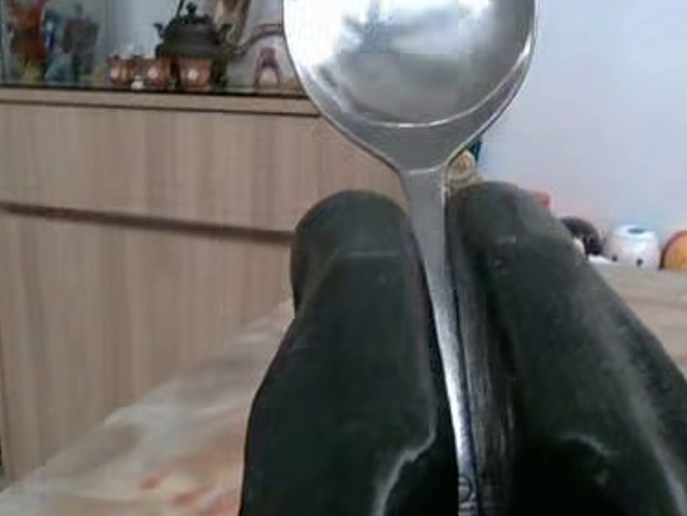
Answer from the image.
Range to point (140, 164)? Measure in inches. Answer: around 39.3 in
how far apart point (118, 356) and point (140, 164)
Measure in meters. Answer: around 0.296 m
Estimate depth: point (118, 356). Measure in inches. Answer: around 43.4 in
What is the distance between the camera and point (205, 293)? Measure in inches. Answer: around 40.1 in
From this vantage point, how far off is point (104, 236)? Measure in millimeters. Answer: around 1051 mm
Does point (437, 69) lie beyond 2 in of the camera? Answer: yes
